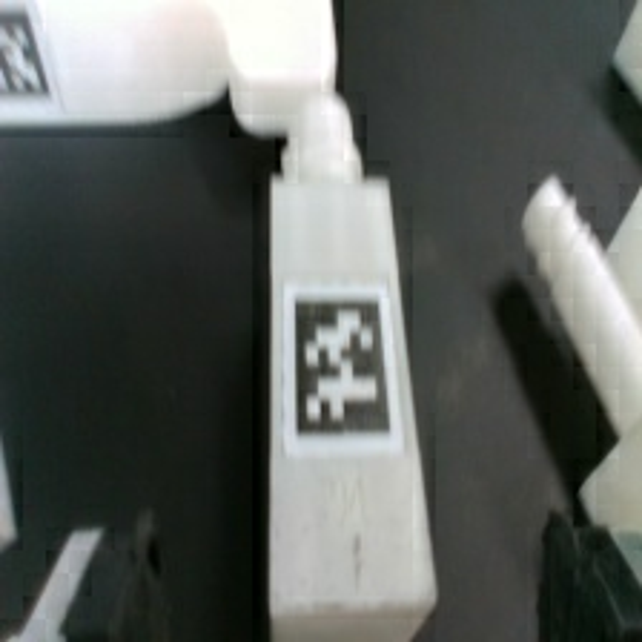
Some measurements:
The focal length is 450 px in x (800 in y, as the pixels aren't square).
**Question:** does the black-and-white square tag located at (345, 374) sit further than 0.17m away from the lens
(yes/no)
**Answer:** No.

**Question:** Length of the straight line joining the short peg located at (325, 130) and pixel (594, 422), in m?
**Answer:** 0.092m.

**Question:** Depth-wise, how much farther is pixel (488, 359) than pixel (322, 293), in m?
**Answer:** 0.035m.

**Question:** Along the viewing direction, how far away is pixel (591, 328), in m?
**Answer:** 0.124m.

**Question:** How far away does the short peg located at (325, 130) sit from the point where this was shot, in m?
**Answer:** 0.128m.

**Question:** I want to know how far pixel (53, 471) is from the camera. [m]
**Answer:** 0.114m.

